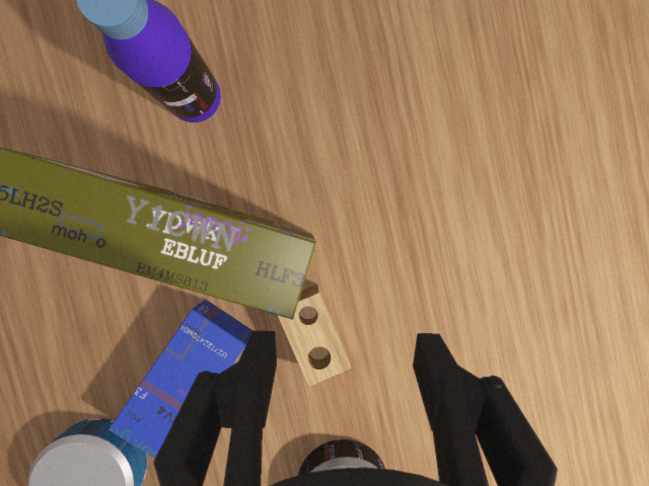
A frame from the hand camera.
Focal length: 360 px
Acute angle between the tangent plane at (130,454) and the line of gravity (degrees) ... 1
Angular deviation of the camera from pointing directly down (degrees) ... 4
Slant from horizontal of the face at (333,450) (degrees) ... 90
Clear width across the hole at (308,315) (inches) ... 0.6
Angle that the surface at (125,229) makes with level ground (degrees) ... 0
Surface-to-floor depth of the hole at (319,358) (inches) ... 0.9
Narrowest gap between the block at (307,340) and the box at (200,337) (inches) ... 1.3
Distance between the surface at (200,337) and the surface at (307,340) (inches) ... 3.4
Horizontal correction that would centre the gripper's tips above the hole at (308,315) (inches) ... 1.0
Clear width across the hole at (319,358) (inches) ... 0.7
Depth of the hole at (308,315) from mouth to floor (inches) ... 0.8
